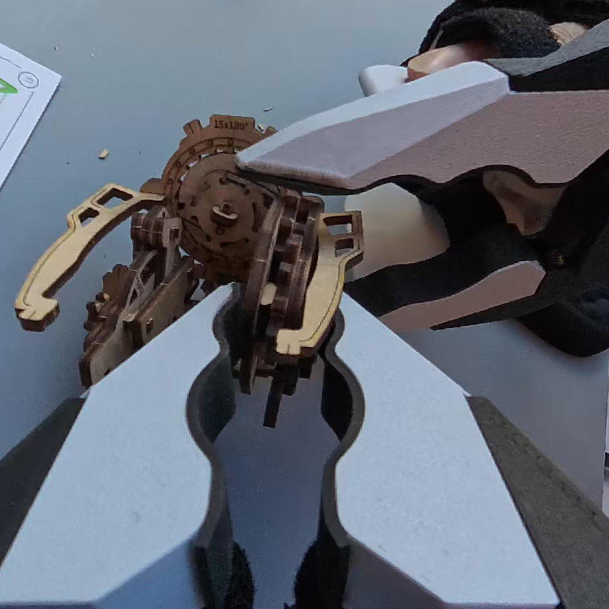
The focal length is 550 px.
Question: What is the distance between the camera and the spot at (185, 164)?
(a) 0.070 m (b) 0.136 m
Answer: (b)

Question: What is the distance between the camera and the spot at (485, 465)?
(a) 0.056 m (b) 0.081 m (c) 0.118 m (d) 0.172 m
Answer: (b)

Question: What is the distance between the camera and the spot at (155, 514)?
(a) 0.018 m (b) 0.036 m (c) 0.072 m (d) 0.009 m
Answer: (c)

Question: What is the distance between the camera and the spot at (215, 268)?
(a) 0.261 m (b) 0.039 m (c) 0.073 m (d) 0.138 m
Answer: (d)

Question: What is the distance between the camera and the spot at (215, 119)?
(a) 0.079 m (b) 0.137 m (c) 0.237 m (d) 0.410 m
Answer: (b)

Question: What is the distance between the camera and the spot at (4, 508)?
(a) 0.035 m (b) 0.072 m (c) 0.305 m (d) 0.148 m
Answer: (b)

